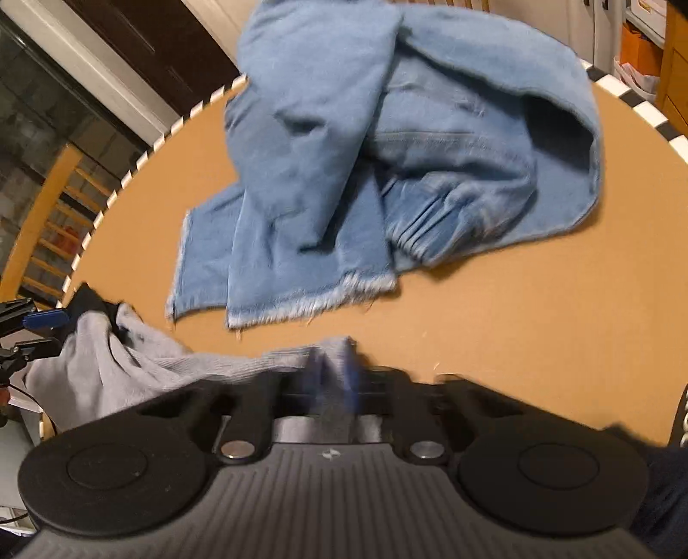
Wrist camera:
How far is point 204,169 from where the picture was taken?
33.2 centimetres or so.
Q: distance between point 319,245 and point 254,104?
~12.3 centimetres
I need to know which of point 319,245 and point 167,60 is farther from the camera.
point 167,60
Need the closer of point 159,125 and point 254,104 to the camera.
Point 254,104, it seems.
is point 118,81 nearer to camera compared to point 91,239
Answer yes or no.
No
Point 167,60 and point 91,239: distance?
About 173.3 centimetres, straight-line.
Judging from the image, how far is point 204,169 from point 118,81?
Close to 204.4 centimetres.
